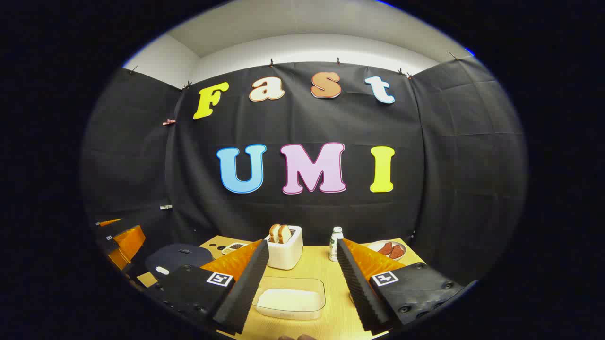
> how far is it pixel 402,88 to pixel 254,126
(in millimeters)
Pixel 402,88 and pixel 254,126 are 1246 millimeters apart.
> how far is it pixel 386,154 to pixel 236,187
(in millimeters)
Pixel 386,154 and pixel 236,187 are 984 millimeters apart.
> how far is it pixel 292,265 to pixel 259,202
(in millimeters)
Pixel 292,265 and pixel 259,202 are 463 millimeters apart.
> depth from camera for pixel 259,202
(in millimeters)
Pixel 259,202 appears at a camera distance of 867 millimeters.
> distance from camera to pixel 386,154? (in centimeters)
The depth of pixel 386,154 is 88.5 centimeters.
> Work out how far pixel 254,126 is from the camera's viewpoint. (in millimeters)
The z-distance from the camera to pixel 254,126 is 867 millimeters.
